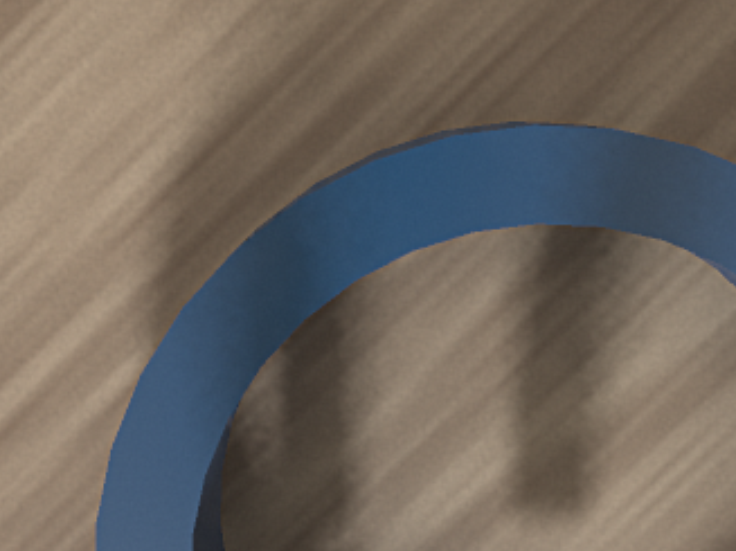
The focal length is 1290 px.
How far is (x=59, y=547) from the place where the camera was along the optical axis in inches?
6.42

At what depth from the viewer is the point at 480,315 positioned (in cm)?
15.8

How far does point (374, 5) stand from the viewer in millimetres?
153

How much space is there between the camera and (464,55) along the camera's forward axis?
0.505 feet

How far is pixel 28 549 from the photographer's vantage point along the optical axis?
0.163m

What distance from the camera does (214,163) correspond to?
15.6cm
